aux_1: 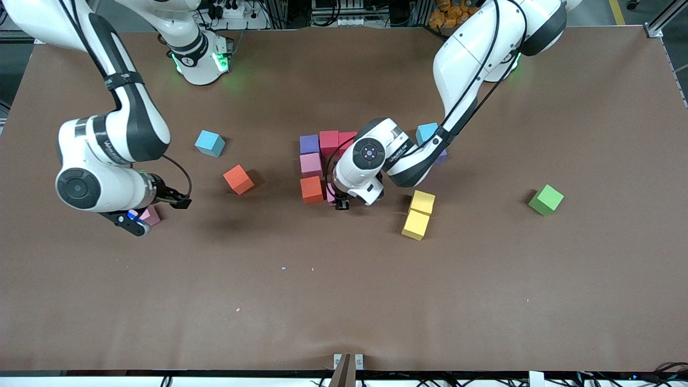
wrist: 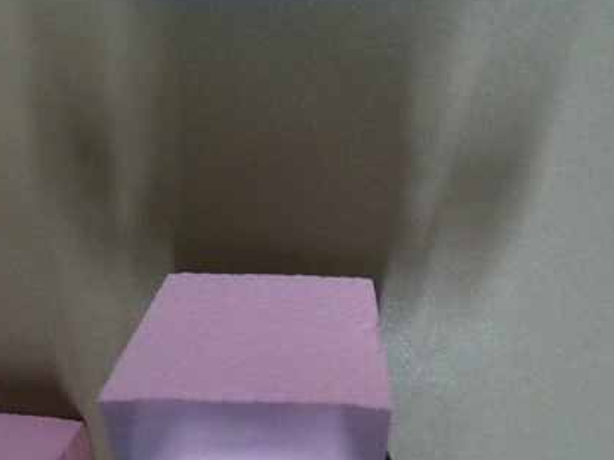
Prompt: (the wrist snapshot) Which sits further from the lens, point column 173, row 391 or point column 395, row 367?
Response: Point column 395, row 367.

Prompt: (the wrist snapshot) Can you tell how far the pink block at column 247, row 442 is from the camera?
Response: Approx. 11 cm.

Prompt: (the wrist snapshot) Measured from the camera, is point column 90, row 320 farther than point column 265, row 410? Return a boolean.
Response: True

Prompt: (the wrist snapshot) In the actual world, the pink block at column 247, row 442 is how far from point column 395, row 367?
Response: Approx. 8 cm.

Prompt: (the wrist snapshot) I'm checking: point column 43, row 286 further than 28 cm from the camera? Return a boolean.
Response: False

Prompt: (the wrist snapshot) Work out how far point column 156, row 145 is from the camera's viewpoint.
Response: Approx. 17 cm.

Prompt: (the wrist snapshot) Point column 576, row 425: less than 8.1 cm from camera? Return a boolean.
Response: False

